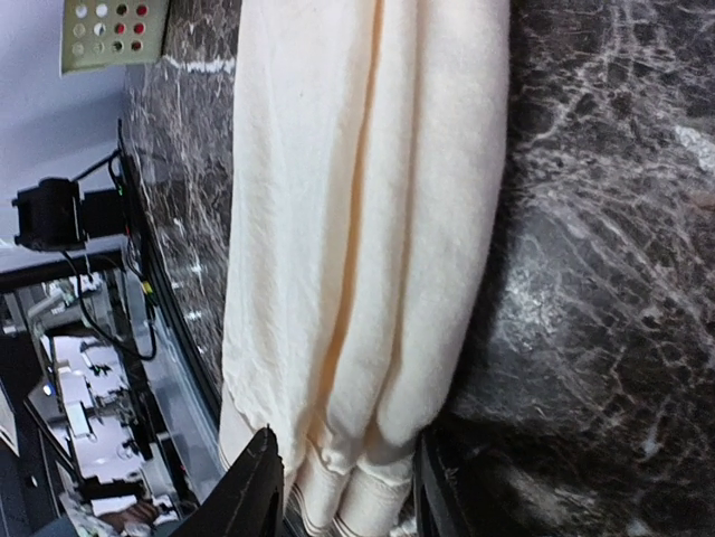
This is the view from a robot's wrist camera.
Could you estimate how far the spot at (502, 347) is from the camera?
7.3cm
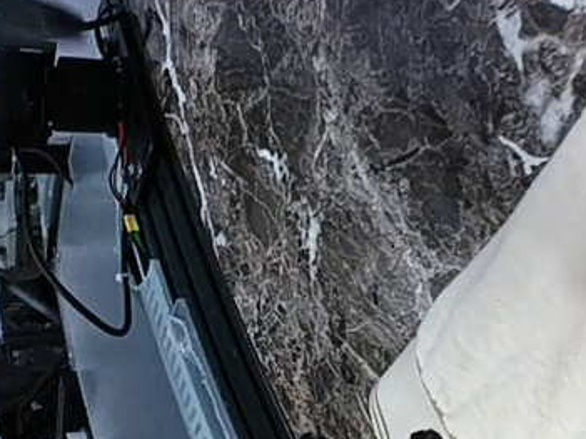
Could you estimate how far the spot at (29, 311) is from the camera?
352.3cm
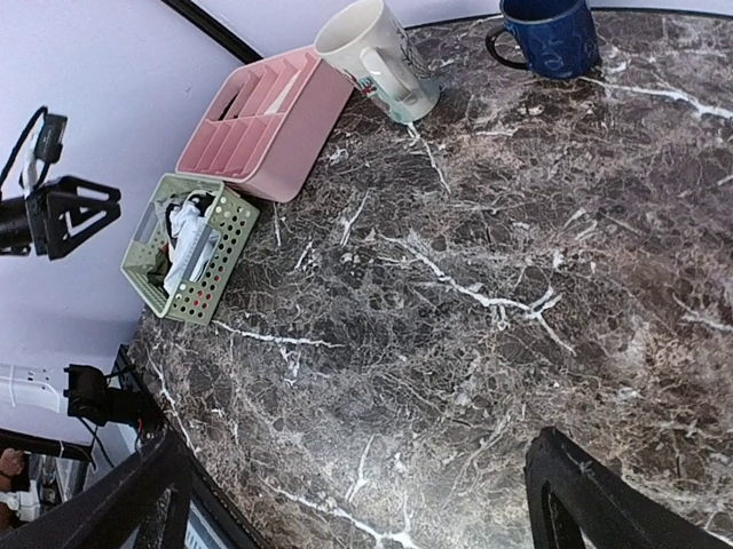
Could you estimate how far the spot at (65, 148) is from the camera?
59.5cm
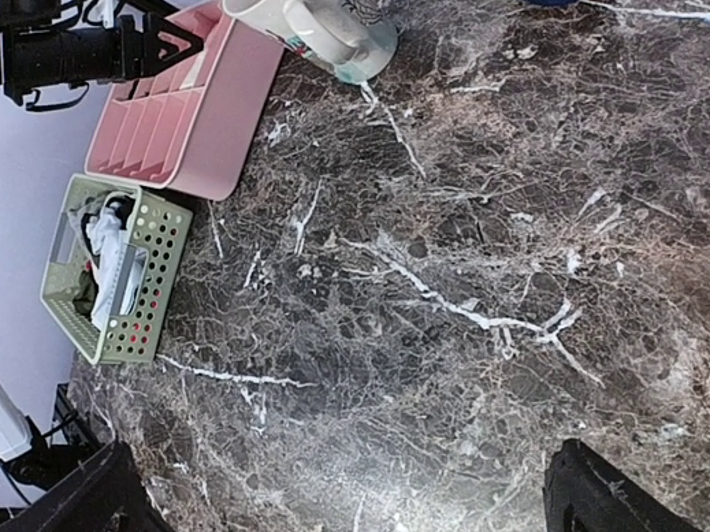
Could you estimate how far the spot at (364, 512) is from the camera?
32.1cm
